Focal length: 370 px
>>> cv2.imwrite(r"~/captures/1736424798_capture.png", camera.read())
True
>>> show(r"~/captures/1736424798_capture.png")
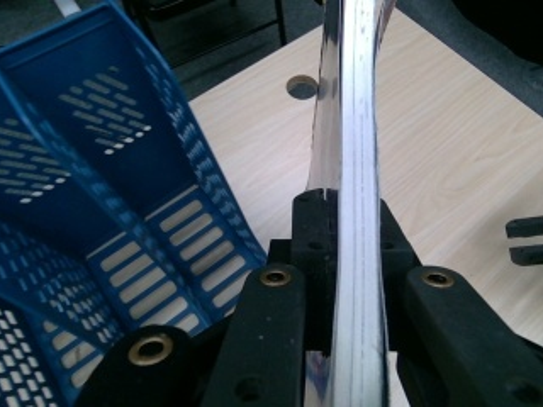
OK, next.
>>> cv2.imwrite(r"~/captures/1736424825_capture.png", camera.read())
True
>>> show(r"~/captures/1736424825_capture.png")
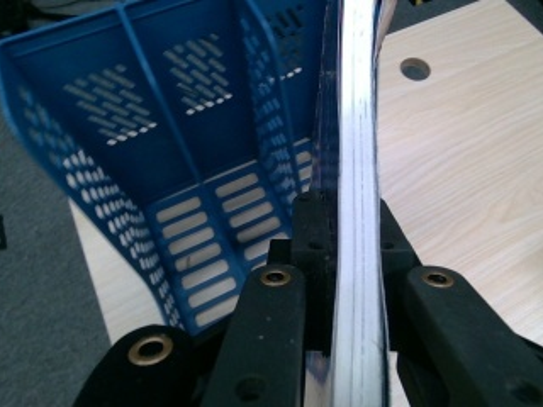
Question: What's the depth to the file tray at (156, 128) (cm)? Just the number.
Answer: 39.3

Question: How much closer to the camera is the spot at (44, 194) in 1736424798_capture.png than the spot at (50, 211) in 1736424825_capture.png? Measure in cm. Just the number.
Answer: 85.5

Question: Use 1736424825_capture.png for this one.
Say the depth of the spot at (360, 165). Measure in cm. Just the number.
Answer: 7.7

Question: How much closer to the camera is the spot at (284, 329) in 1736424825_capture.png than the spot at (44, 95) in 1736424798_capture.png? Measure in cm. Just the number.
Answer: 23.3

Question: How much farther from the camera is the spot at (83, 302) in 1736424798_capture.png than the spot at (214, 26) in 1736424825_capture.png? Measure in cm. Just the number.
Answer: 5.8

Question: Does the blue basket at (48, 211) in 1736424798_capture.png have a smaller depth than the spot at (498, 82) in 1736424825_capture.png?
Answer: yes

